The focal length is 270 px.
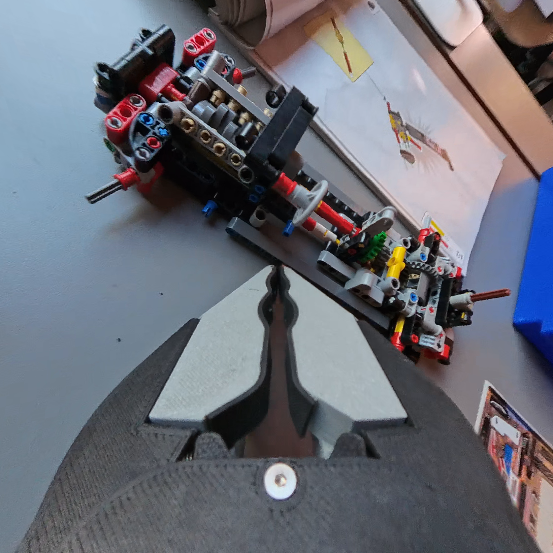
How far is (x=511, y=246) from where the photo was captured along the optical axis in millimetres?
290

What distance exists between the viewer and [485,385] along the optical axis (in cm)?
21.1

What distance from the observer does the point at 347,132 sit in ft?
0.718

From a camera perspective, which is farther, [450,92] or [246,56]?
[450,92]

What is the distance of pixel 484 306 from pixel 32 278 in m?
0.316

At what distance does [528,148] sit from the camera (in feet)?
1.246

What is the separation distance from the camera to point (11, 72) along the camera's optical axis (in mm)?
134

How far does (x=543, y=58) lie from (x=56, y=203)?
218.4cm

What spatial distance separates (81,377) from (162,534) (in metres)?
0.092

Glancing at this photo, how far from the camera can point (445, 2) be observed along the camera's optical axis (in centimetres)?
37.6

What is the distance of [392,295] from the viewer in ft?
0.541

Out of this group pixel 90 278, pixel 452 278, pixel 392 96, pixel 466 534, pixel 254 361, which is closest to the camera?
pixel 466 534

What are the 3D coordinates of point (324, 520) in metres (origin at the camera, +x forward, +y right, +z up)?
(0.042, 0.008, -0.041)

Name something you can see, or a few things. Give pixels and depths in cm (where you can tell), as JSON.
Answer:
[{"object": "sticker sheet", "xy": [543, 496], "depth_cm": 20.2}, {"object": "brick-built chassis", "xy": [270, 188], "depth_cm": 12.7}, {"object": "long dark beam", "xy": [291, 261]}]

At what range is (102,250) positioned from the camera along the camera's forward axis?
127 mm

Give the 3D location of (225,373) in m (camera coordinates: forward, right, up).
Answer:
(0.074, -0.014, -0.027)

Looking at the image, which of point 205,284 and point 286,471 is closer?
point 286,471

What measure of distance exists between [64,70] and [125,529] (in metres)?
0.194
